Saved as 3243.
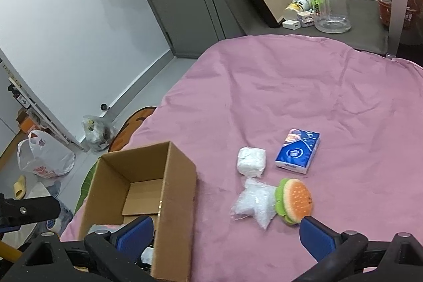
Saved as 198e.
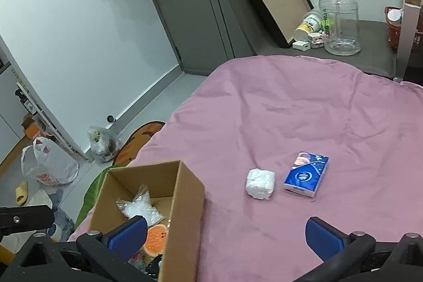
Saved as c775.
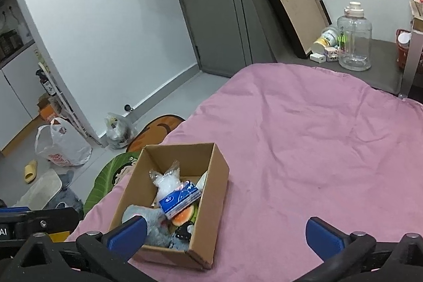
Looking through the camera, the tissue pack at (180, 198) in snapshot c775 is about 41 cm away.
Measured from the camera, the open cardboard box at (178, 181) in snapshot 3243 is 34 cm away.
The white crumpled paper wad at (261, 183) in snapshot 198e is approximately 4 cm in width.
